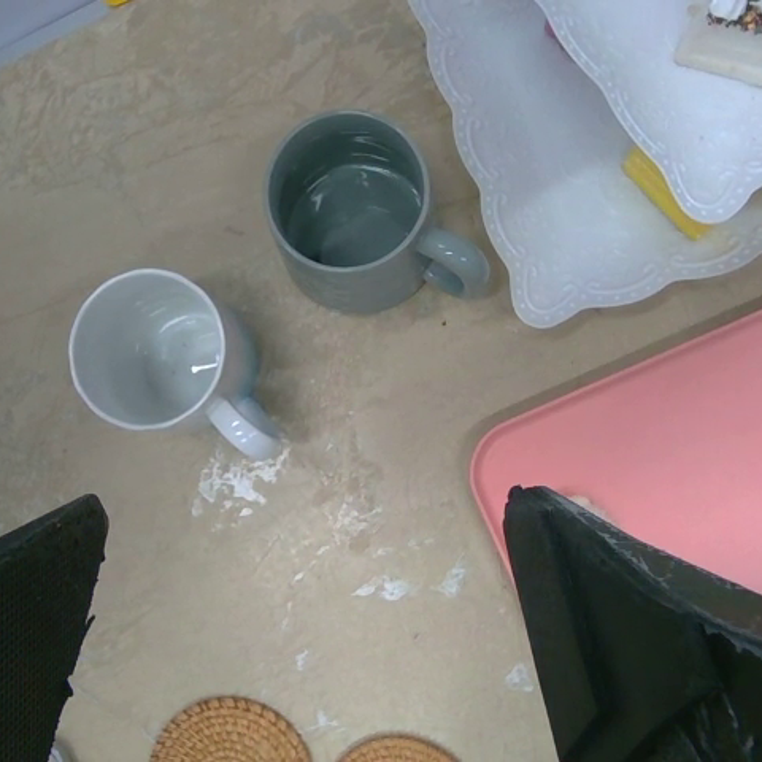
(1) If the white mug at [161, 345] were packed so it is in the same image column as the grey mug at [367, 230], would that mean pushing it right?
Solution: yes
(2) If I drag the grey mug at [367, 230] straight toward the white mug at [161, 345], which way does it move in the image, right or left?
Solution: left
